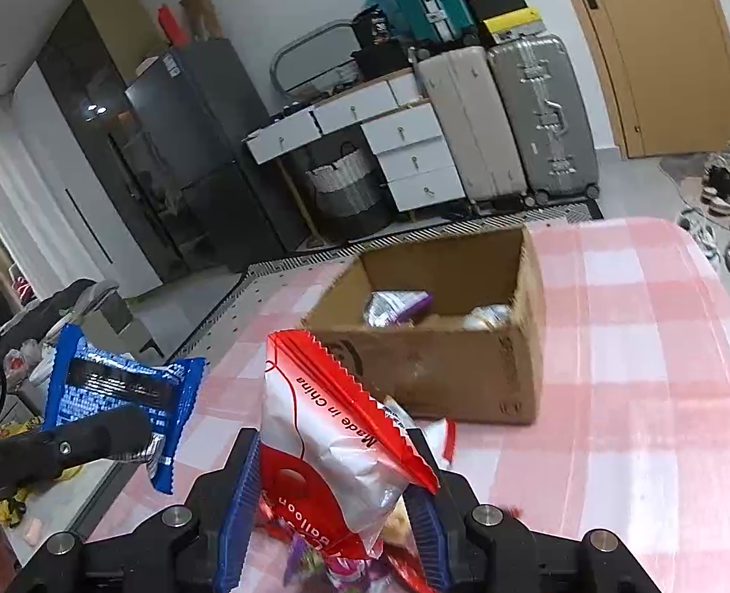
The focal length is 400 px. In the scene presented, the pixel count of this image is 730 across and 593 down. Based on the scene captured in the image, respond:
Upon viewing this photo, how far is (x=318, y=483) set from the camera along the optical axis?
0.315 feet

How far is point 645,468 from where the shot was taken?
0.218m

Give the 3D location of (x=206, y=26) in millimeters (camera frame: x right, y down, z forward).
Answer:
(-965, -1811, 2052)

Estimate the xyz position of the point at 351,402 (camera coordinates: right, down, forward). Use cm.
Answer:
(-0.3, 2.5, 9.5)

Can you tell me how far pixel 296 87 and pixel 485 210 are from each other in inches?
52.24

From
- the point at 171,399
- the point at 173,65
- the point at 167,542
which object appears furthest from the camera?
the point at 173,65

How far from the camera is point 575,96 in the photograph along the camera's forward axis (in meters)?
1.394

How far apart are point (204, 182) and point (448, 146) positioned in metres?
1.447

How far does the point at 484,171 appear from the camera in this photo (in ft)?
5.772

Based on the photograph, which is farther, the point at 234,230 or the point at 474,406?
the point at 234,230

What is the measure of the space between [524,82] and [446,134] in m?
0.447

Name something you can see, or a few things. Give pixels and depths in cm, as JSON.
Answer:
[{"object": "blue packet", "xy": [115, 381], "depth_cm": 15.0}, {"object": "open cardboard box", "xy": [442, 348], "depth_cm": 29.4}]

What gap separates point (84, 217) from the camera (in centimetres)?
284.4

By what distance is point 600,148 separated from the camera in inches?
75.12

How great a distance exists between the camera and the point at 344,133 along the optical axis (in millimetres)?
2264

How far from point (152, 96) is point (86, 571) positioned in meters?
2.614

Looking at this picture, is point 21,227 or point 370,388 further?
point 21,227

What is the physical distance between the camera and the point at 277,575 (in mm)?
254
